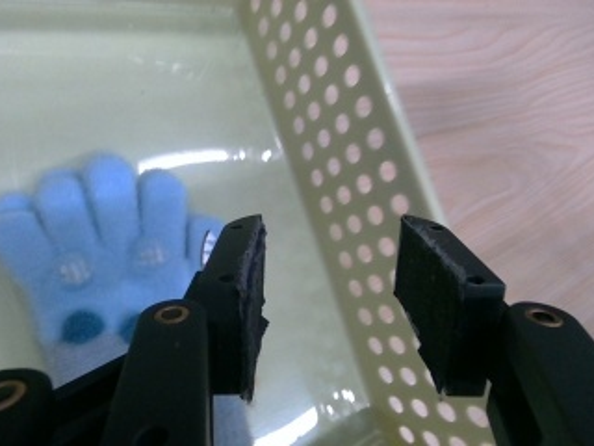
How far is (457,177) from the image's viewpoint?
29.8cm

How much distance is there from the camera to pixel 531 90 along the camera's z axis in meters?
0.379

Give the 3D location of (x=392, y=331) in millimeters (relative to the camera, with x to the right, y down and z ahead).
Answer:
(45, 51, 188)

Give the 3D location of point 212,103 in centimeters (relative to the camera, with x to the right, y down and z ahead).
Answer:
(-4.6, -6.5, 22.0)

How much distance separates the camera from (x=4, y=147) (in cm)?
17.0

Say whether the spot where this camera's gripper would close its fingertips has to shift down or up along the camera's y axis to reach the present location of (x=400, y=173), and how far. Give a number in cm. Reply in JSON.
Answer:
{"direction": "up", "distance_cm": 2.8}

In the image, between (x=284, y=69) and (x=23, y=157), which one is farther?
(x=284, y=69)

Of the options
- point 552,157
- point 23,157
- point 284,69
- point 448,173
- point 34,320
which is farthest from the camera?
point 552,157

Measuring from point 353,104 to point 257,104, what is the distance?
72 millimetres

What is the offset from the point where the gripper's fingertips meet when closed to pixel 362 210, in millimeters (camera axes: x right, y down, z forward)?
(21, -13, 75)

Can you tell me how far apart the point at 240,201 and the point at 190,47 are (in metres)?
0.091

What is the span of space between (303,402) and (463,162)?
21.1cm

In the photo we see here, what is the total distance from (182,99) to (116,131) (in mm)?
39

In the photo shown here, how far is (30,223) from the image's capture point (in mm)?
155

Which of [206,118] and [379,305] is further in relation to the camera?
[206,118]

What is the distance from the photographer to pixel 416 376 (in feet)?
0.598

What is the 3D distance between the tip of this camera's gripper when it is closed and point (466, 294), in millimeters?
54

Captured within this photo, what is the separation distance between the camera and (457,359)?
66mm

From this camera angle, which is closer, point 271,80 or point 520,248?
point 271,80

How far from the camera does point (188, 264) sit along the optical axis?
0.172m

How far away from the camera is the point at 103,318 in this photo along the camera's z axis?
150mm

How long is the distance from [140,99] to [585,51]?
49.5cm

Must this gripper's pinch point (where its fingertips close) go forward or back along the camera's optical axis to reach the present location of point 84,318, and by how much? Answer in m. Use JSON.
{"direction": "forward", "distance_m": 0.034}

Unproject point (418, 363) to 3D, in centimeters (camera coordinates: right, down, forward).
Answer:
(5.4, 6.3, 17.9)

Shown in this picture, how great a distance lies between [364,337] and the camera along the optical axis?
0.206m

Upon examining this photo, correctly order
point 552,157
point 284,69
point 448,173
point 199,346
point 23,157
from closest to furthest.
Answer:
point 199,346
point 23,157
point 284,69
point 448,173
point 552,157
